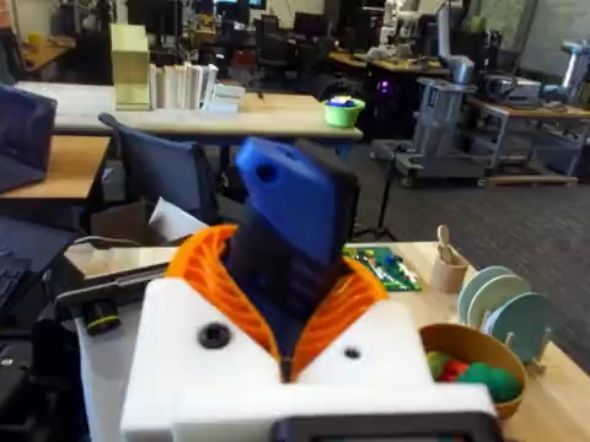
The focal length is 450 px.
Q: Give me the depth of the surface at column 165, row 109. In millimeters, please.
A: 2102 millimeters
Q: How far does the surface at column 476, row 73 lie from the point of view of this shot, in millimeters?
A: 4183 millimeters
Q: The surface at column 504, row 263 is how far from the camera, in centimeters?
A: 290.3 centimeters
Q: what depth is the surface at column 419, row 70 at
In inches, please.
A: 162.2 inches
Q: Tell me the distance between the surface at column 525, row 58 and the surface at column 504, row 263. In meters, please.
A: 3.383 meters
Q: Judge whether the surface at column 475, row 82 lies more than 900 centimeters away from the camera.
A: No
